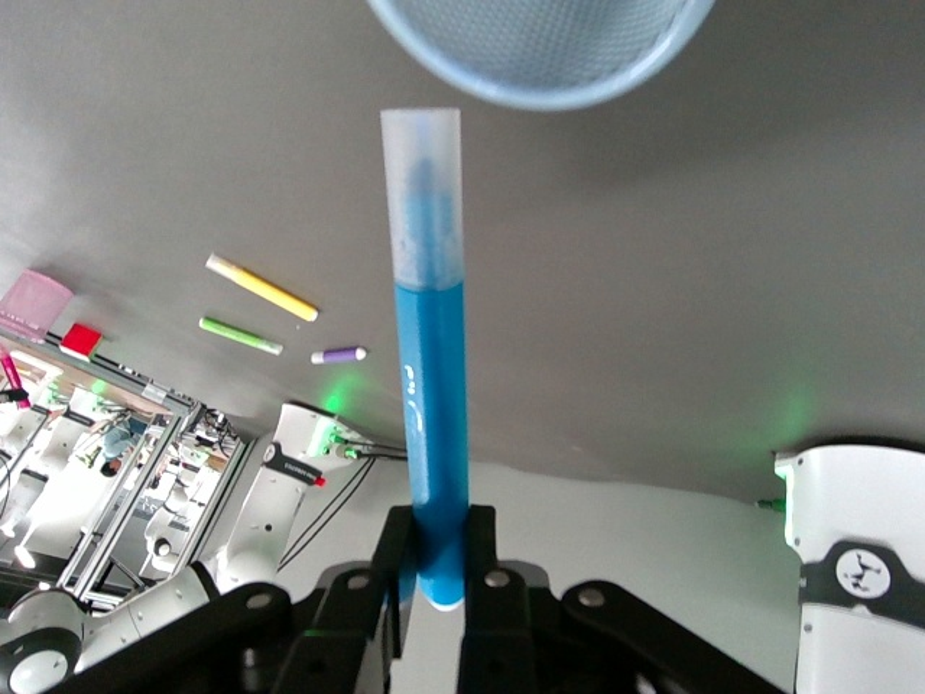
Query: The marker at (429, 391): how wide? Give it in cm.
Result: 1.6 cm
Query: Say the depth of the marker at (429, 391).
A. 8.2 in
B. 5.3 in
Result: B
